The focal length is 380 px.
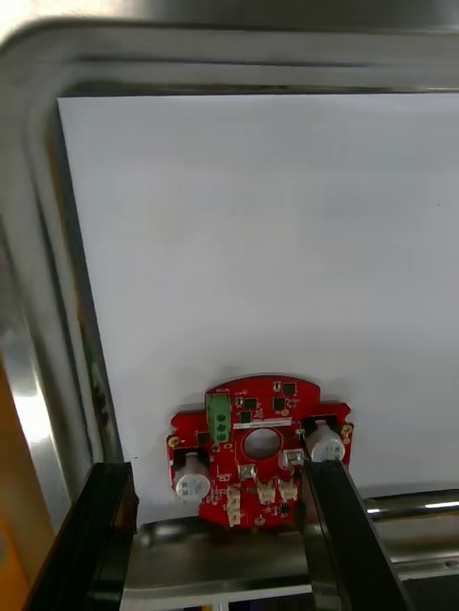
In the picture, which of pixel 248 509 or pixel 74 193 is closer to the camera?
pixel 74 193

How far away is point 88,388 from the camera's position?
16.0cm

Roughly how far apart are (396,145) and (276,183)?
4.6 cm

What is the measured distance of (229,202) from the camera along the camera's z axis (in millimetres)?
138

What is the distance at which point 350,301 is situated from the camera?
6.31 inches

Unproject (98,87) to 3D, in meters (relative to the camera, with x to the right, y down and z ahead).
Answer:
(-0.038, -0.065, 0.116)

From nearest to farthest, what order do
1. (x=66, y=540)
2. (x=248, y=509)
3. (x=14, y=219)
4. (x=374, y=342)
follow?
(x=66, y=540)
(x=14, y=219)
(x=374, y=342)
(x=248, y=509)

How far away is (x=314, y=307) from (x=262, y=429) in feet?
0.215

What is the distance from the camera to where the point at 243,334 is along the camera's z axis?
16.1cm

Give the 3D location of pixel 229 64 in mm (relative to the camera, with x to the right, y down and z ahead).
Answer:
(3, -72, 116)

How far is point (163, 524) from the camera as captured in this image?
0.677 feet

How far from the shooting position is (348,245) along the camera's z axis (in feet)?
0.491

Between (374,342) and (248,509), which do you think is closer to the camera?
(374,342)

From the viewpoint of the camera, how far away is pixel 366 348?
6.75 inches

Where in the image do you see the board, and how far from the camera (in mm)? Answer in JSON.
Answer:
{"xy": [258, 449], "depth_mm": 184}

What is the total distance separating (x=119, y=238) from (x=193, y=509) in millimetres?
157

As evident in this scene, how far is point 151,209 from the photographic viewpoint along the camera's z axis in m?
0.136

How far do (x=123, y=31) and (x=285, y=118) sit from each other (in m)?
0.059
